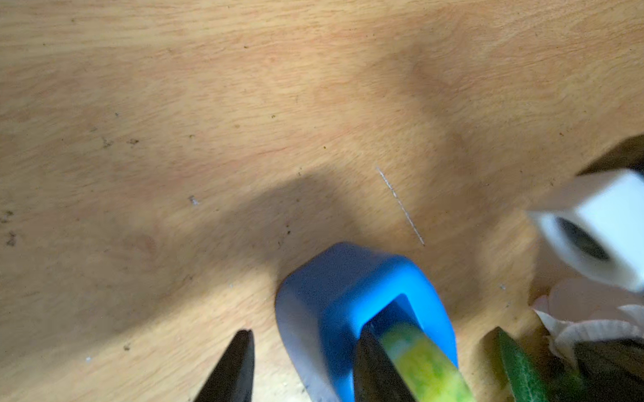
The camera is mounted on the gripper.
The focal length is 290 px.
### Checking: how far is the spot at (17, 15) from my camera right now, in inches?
4.1 in

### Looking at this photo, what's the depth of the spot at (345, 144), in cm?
16.6 cm

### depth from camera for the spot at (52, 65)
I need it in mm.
107 mm

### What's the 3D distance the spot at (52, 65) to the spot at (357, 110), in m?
0.150 m

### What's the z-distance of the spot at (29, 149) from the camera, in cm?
10.2 cm

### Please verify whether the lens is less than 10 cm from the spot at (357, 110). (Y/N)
N

